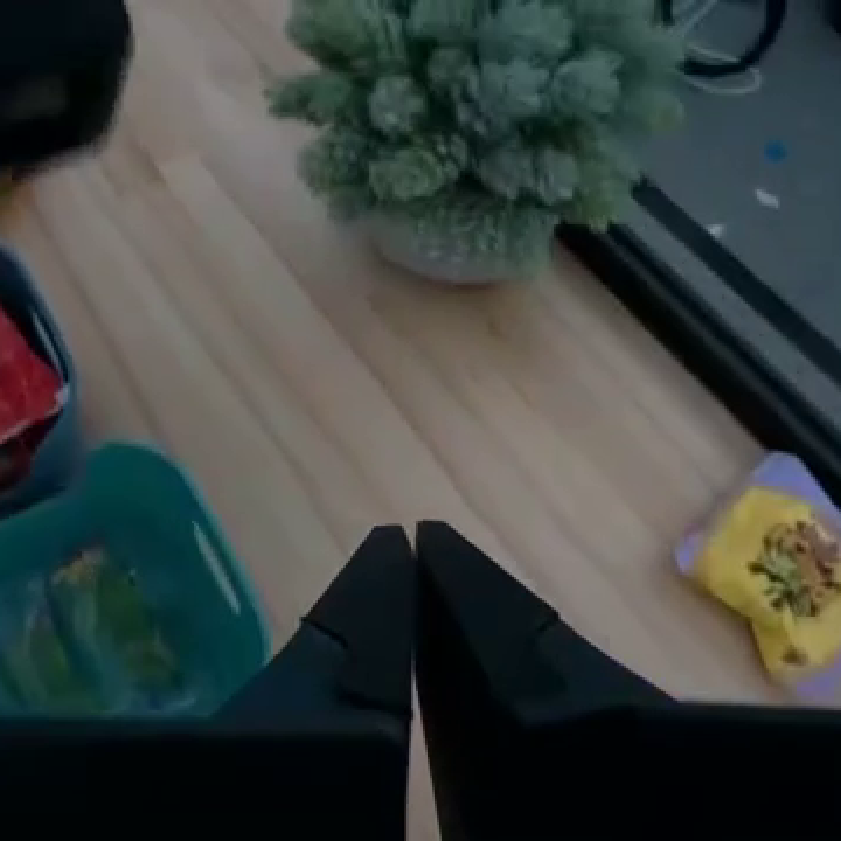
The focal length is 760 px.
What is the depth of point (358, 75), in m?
0.283
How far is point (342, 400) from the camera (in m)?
0.332
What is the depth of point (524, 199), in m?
0.294
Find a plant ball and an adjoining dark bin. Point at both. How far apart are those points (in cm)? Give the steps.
Plant ball: pixel (487, 106), depth ≈ 25.8 cm
Adjoining dark bin: pixel (52, 454), depth ≈ 25.8 cm
Difference in the image plane ≈ 18.9 cm
Depth difference = 25.8 − 25.8 = 0.0 cm
Straight-line distance = √(difference in the image plane² + depth difference²) = √(18.9² + 0.0²) = 18.9 cm
